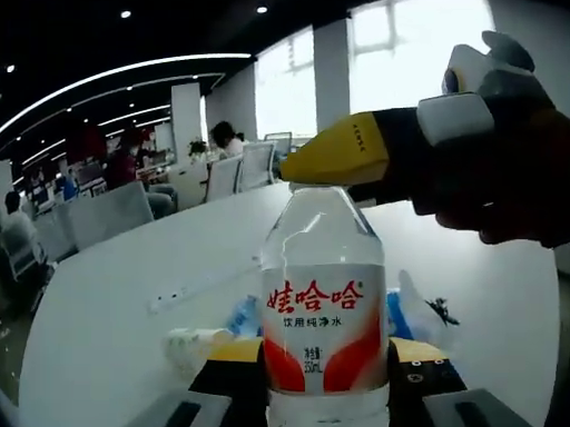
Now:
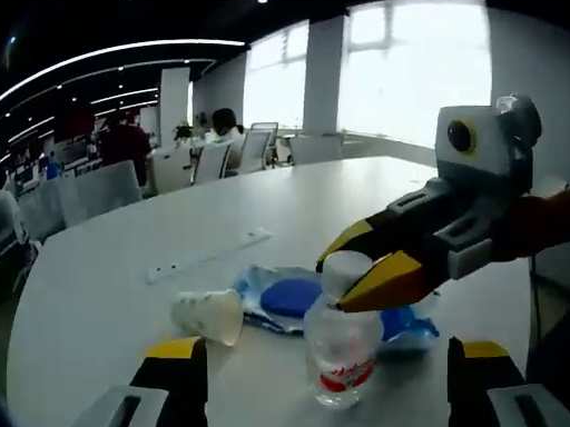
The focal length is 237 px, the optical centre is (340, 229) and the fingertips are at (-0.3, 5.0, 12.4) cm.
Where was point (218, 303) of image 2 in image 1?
[206, 343]
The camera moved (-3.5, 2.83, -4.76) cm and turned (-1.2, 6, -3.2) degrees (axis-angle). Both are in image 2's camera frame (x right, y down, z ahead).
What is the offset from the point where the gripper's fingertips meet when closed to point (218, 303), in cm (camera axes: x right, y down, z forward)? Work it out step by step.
Match in image 1: (206, 343)
Lens distortion: too large to triangulate
Depth by eye ≈ 25.0 cm
Right of the camera ≈ -14.7 cm
Down from the camera ≈ 8.8 cm
From the fingertips = (right, down, depth) - fingertips = (-14.7, 8.8, 25.0) - (-0.3, 5.0, 12.4) = (-14.4, 3.8, 12.6) cm
Between the fingers? no
